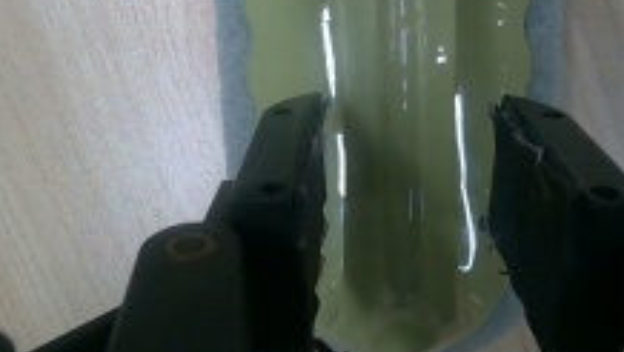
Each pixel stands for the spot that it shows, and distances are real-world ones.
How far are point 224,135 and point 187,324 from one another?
0.101 meters

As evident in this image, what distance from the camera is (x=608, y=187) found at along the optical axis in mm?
74

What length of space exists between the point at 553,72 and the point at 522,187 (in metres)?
0.061

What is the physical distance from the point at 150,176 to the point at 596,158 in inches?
4.90

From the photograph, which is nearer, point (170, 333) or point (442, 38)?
point (170, 333)

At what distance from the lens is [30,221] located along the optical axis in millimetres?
180

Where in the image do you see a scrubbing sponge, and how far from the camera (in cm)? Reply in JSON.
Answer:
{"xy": [393, 18], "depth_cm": 11.6}

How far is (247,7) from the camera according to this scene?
0.137 metres

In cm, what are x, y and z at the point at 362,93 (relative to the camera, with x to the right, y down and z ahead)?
(1.0, -1.7, 12.3)

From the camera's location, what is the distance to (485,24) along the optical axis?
128 mm

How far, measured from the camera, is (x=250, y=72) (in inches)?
5.57

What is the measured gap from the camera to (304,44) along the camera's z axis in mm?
128

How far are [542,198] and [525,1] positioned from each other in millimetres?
66

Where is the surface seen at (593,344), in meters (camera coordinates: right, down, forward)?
(0.036, 0.021, 0.079)

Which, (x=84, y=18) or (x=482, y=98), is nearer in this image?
(x=482, y=98)

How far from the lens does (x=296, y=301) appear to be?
0.080 meters

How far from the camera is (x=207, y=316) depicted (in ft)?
0.207

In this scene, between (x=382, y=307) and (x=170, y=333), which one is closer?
(x=170, y=333)
